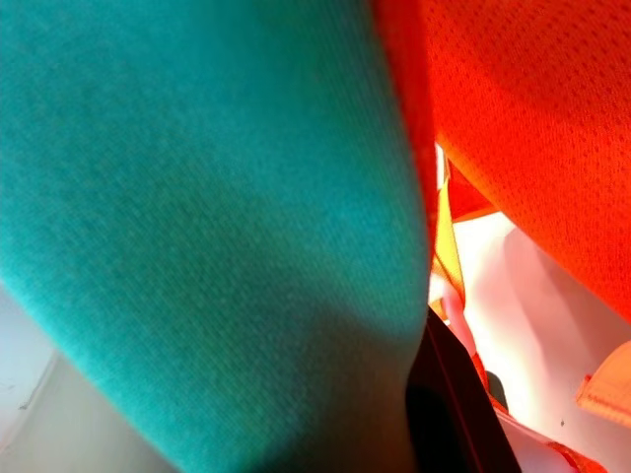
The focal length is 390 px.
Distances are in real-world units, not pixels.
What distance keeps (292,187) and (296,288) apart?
1.4 centimetres

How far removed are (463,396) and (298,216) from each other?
0.135 feet

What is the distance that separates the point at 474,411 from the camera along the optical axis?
0.063m

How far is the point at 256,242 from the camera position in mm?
55

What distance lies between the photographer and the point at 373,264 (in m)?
0.059

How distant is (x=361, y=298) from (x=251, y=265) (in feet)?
0.057

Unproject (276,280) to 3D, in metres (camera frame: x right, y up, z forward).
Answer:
(-0.005, -0.006, 0.056)

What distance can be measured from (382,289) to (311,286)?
1.1cm

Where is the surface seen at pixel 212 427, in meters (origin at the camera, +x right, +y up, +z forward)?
(-0.014, -0.028, 0.056)

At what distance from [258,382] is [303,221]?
2.4cm

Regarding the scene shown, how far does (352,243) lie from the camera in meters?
0.057

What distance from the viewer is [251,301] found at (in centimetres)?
5.5

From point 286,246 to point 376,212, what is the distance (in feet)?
0.047

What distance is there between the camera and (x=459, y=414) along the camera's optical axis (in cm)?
6.2

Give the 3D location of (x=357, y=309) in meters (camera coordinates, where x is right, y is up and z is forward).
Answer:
(0.007, -0.011, 0.059)

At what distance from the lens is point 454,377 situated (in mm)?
66

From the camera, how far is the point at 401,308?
62 mm

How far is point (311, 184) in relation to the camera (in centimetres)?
5.6
